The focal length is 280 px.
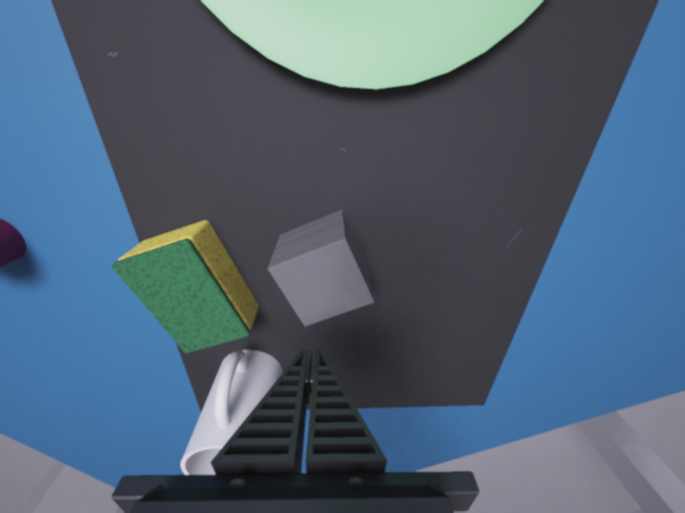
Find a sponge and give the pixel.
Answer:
(190, 287)

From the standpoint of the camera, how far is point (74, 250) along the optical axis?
0.229 meters

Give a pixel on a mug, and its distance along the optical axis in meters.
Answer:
(240, 405), 0.238 meters

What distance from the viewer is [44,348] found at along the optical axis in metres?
0.279

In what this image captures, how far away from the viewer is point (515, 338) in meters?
0.299

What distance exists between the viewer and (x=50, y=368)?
29.3 centimetres

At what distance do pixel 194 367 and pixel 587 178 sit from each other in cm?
40.0

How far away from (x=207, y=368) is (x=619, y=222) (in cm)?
41.2

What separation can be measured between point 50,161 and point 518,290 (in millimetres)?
390

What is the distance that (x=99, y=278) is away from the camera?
24.3cm

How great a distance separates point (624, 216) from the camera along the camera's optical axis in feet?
0.769

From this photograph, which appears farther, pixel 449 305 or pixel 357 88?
pixel 449 305

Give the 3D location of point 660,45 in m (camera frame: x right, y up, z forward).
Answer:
(0.202, 0.134, 0.177)

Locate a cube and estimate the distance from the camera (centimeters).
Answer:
[321,269], 18.2 centimeters

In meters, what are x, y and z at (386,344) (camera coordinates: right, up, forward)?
(0.046, -0.092, 0.294)

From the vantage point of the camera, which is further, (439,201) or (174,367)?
(174,367)

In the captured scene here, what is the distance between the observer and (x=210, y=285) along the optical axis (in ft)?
0.667

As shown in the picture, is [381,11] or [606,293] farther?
[606,293]

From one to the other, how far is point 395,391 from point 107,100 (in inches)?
14.57

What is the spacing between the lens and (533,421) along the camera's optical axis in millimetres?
377
